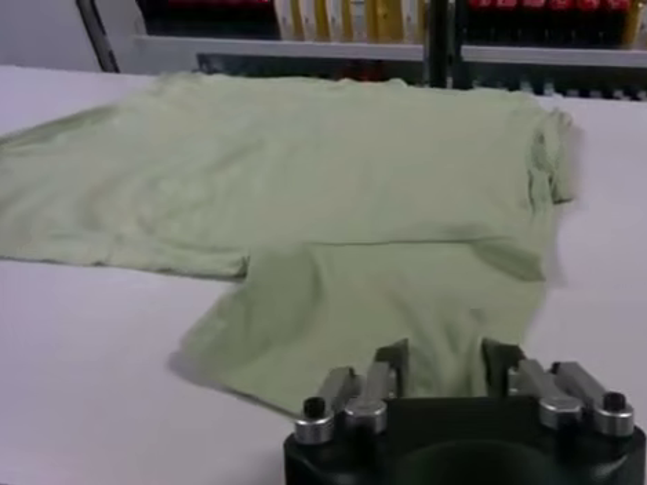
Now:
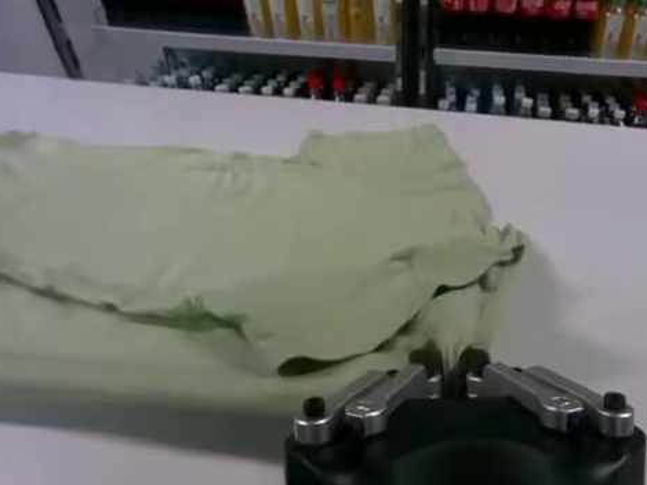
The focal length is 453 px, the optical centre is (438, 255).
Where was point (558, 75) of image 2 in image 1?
[588, 69]
